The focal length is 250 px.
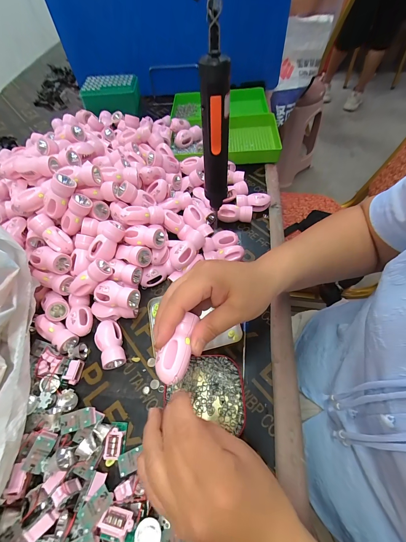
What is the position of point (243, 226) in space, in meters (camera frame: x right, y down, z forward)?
(0.075, -0.083, 0.465)

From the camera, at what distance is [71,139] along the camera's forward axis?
0.457m

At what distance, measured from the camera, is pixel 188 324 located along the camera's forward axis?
247mm

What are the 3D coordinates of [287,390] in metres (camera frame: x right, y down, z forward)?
(0.106, 0.148, 0.309)

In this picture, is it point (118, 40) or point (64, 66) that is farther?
point (64, 66)

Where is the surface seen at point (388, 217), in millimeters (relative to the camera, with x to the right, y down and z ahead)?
(213, -62, 285)

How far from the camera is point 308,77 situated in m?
1.013

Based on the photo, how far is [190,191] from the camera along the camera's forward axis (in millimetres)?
504

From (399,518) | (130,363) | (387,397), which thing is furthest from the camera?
(130,363)

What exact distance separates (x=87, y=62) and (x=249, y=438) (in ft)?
3.275

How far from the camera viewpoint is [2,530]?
0.245 m

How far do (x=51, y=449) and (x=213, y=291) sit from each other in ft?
0.821

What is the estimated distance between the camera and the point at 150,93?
2.496ft

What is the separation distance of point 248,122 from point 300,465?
0.677 metres

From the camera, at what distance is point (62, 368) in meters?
0.320

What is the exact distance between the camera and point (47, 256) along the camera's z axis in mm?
356

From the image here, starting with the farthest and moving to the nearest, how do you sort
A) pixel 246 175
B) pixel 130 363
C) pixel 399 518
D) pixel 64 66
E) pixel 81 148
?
pixel 64 66 → pixel 246 175 → pixel 81 148 → pixel 130 363 → pixel 399 518

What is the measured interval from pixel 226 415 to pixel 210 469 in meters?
0.131

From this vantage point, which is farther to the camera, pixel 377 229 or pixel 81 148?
pixel 81 148

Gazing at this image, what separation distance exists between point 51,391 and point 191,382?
177 mm

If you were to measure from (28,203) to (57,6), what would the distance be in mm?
593

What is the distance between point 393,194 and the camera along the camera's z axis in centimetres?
28.8

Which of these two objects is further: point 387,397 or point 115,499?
point 115,499
